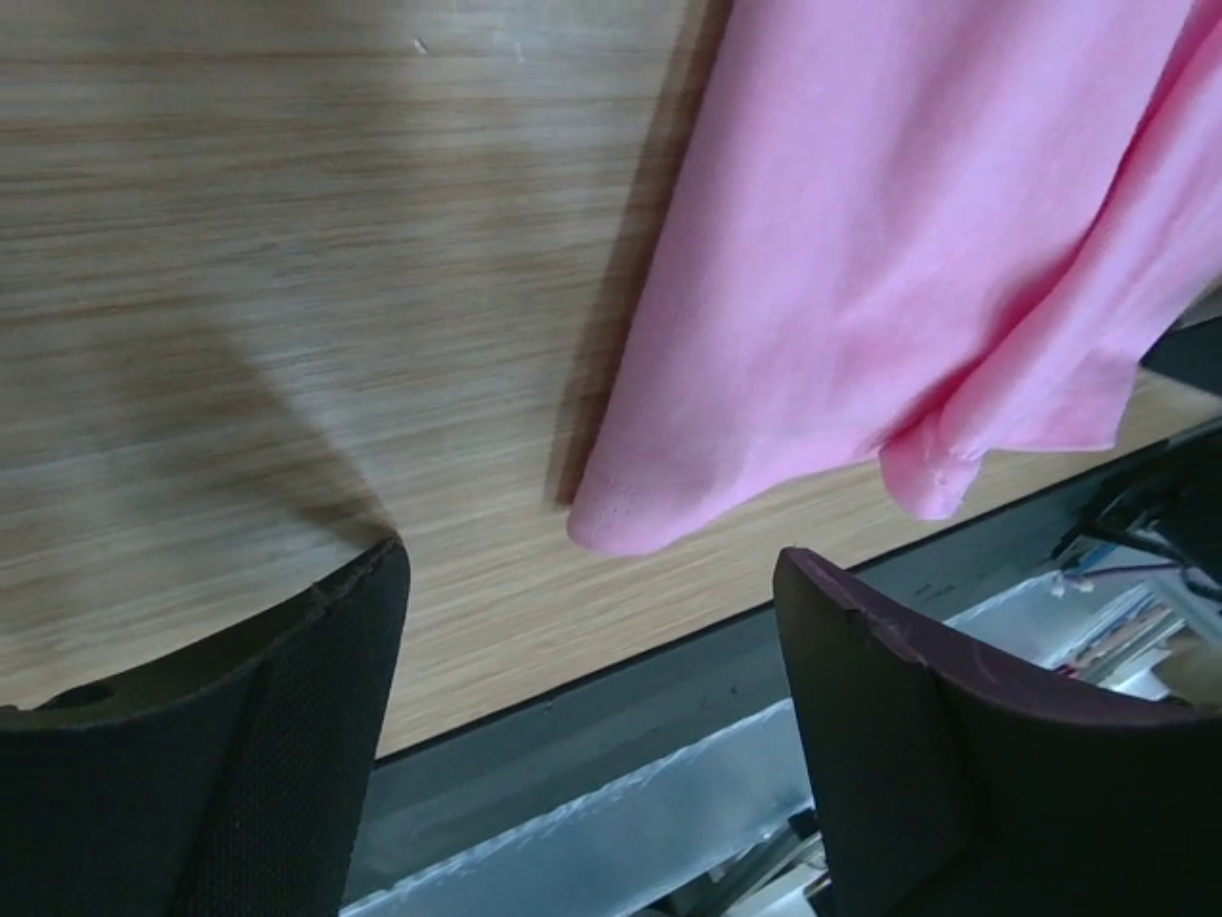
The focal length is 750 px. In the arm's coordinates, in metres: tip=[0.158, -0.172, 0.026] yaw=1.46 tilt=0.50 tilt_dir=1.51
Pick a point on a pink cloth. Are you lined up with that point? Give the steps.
Pink cloth: pixel (944, 218)
Spot straight below the gripper: (573, 519)
Error right in the image ≈ 0.076 m
Error up in the image ≈ 0.051 m
Image right, in the arm's axes = (cos(yaw), sin(yaw)) = (cos(1.46), sin(1.46)) = (0.111, 0.994)
Image up, in the arm's axes = (-sin(yaw), cos(yaw)) = (-0.994, 0.111)
Move = error right * image right + error up * image up = 0.076 * (0.111, 0.994) + 0.051 * (-0.994, 0.111) = (-0.042, 0.081) m
Goal = tip + move = (0.158, -0.172) + (-0.042, 0.081) = (0.116, -0.091) m
Distance to move = sqrt((-0.042)^2 + 0.081^2) = 0.091 m
Lined up (within 0.02 m)? 0.091 >= 0.02, so no
